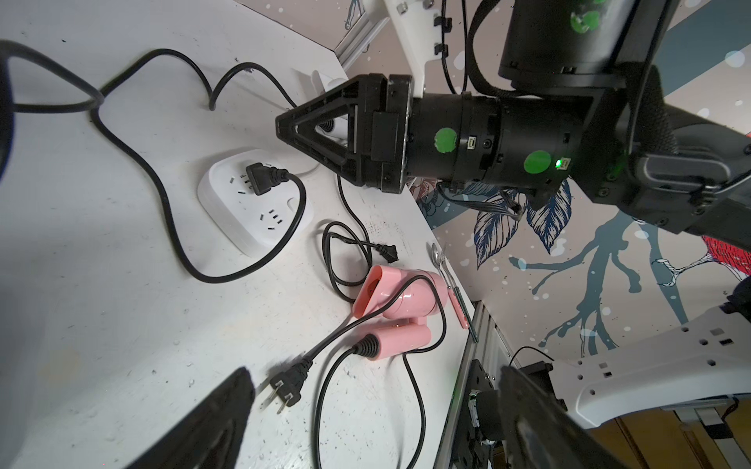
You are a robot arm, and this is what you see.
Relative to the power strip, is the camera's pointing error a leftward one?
no
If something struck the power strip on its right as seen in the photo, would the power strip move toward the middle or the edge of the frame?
the edge
